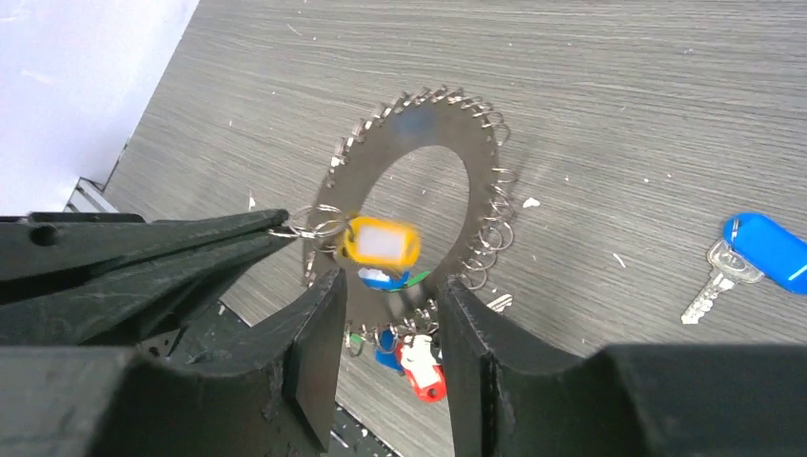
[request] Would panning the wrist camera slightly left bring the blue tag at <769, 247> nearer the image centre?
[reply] no
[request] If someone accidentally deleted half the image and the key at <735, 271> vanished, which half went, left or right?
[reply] right
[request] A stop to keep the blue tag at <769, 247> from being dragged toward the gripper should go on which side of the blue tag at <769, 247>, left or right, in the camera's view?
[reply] left
